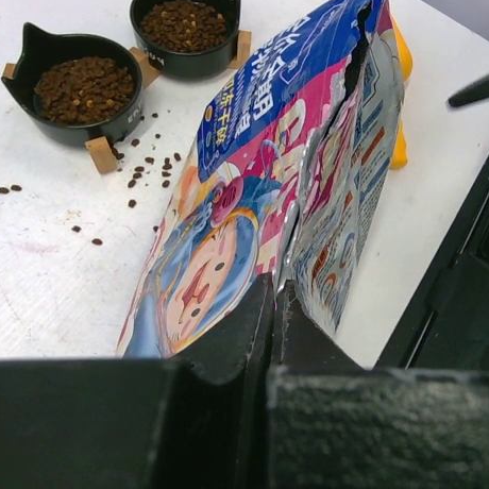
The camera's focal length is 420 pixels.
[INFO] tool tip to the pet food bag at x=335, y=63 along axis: 8.2 cm
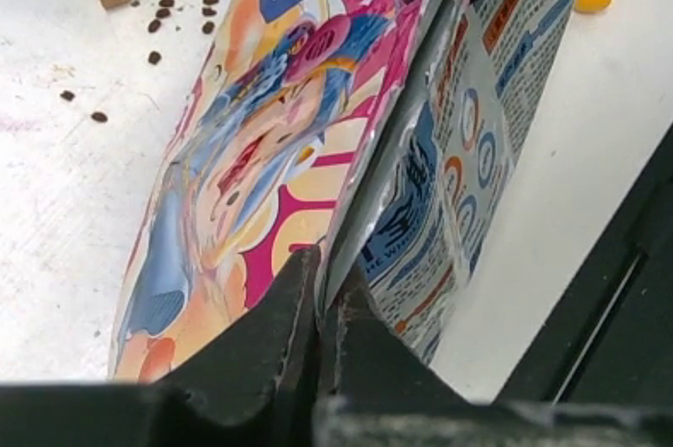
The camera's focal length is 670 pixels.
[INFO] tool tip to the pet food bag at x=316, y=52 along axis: 11.3 cm
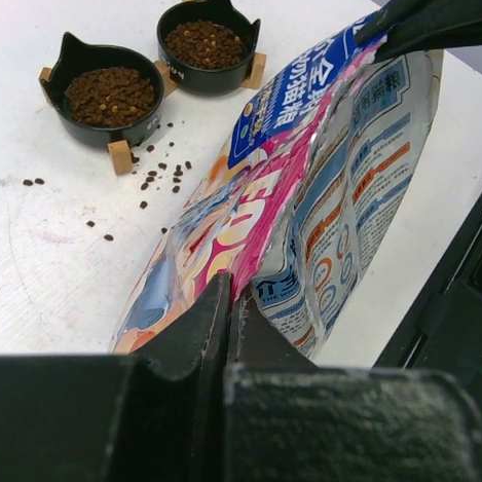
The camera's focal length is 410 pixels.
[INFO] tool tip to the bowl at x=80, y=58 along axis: 37.8 cm
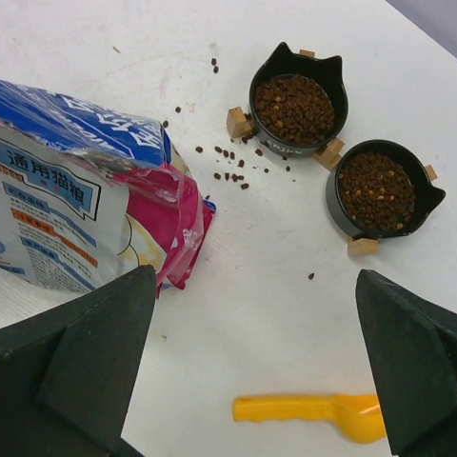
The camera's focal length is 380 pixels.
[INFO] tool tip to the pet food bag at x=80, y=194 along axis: 6.3 cm
